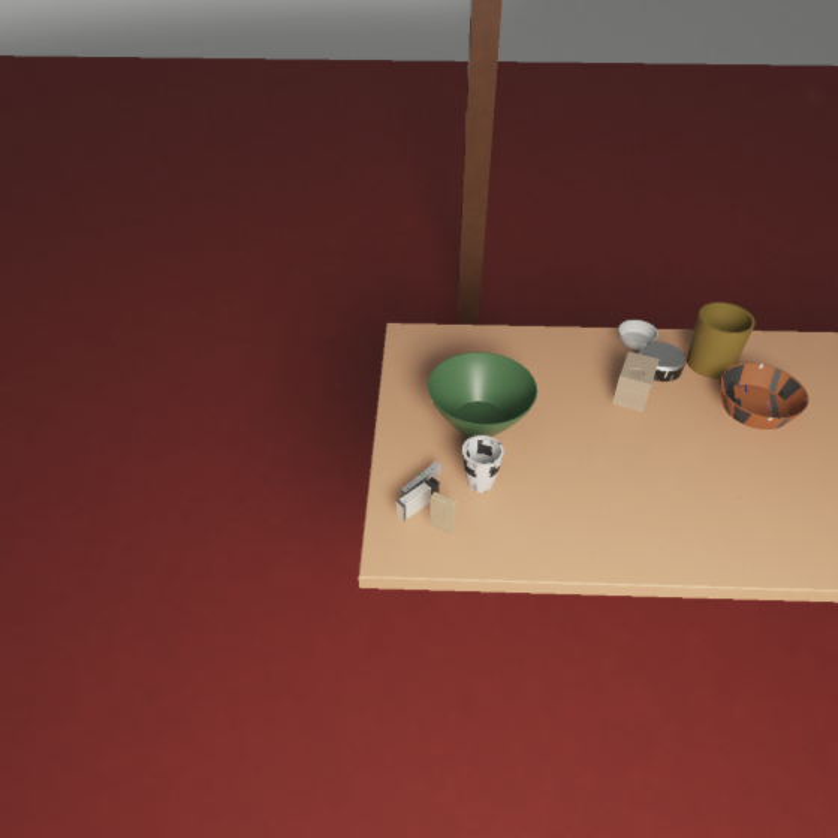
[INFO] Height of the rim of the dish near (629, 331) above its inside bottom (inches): 0.9 inches
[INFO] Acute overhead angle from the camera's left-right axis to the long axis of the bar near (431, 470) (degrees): 47 deg
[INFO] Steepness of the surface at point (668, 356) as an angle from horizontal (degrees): 0 deg
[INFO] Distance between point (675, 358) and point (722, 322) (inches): 4.7 inches
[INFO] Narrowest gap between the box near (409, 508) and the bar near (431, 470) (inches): 0.4 inches
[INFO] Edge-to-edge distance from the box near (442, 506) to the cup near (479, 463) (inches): 2.9 inches
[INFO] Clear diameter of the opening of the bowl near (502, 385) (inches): 7.0 inches
